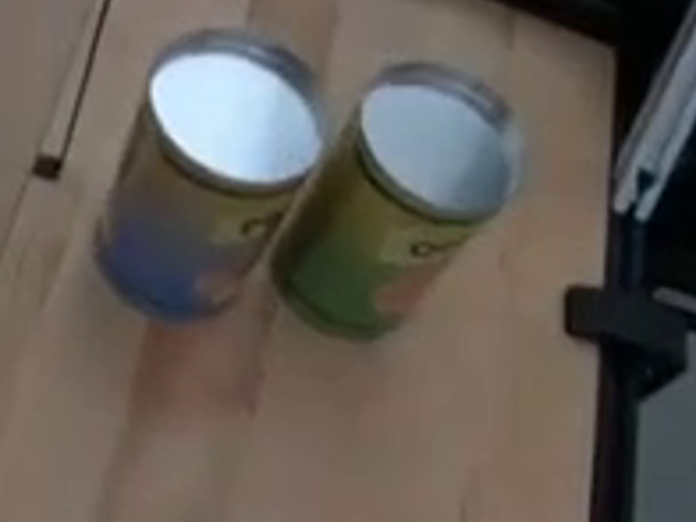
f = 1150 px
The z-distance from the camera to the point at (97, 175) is 49 cm.
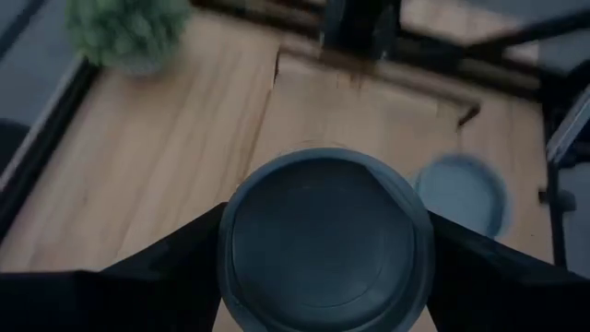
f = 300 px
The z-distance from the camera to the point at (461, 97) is 51 cm.
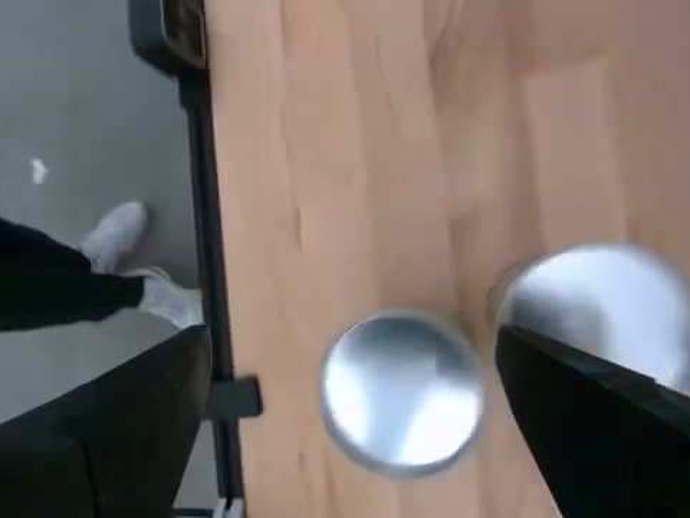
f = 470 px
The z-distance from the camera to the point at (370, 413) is 19 cm.
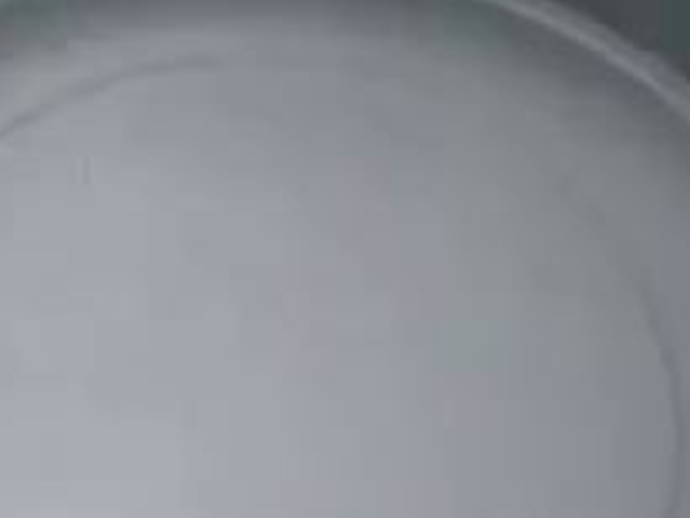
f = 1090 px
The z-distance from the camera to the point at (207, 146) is 9 cm.
